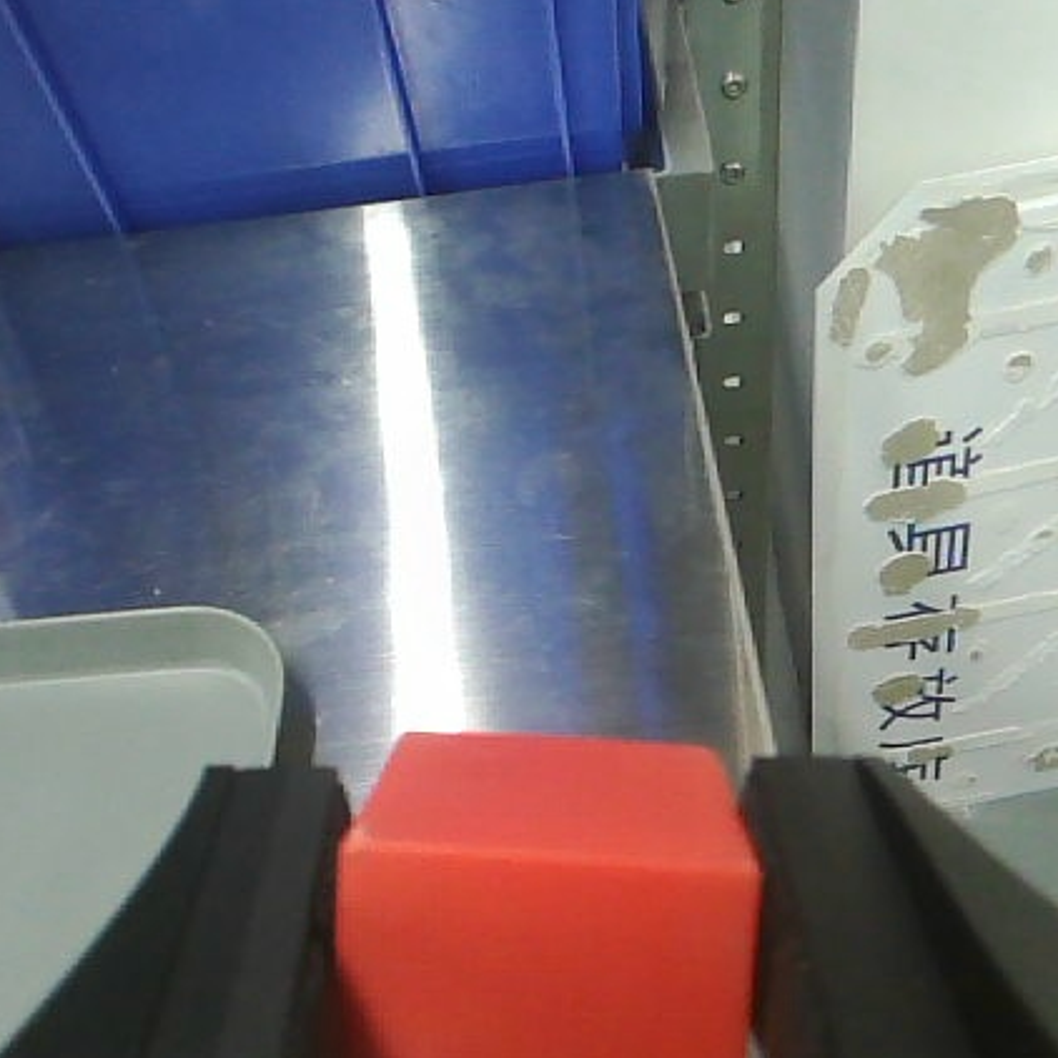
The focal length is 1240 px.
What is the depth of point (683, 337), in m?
0.447
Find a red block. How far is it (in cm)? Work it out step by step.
Position in the image: (550, 896)
Edge pixels: (339, 943), (753, 943)
Size in the image = 753 - 339 = 414 px
True size ≈ 3.3 cm
Depth = focal length * true size / size in the image = 1240 * 3.3 / 414 = 9.9 cm
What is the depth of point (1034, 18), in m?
0.698
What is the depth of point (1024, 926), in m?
0.085
